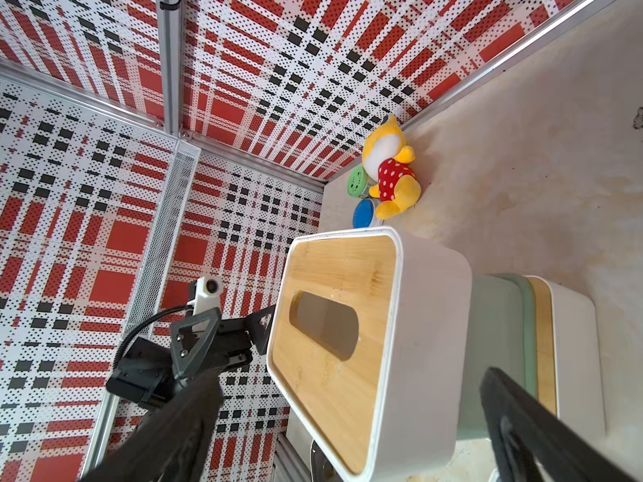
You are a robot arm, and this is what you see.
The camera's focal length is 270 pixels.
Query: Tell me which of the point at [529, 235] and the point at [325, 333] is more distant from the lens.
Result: the point at [529, 235]
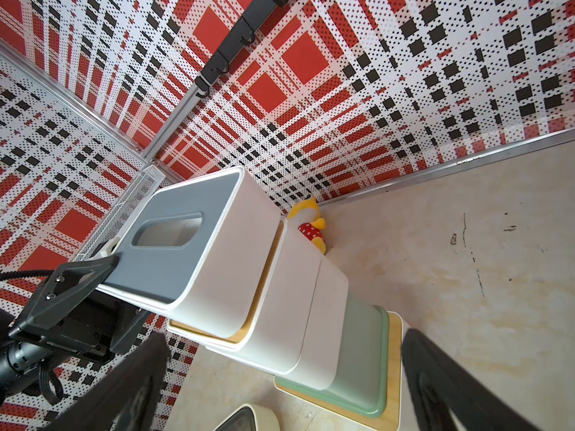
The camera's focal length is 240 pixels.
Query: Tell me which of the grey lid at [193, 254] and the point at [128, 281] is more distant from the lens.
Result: the point at [128, 281]
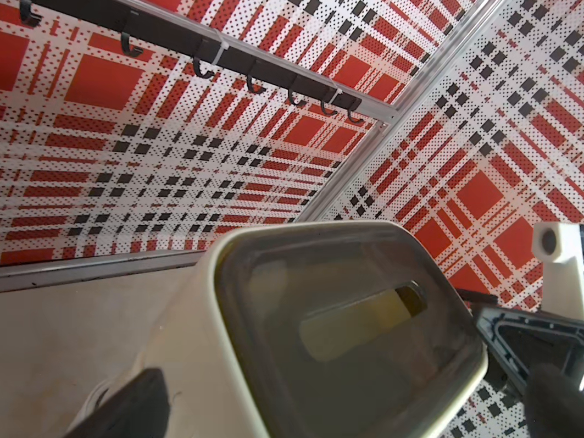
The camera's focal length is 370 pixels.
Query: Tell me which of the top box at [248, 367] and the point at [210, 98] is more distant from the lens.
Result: the point at [210, 98]
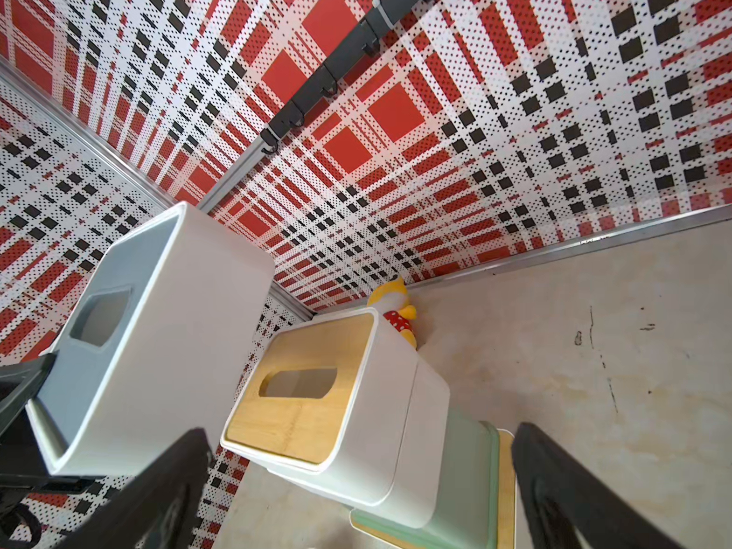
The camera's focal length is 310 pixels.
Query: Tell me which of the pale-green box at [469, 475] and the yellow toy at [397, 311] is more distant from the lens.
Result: the yellow toy
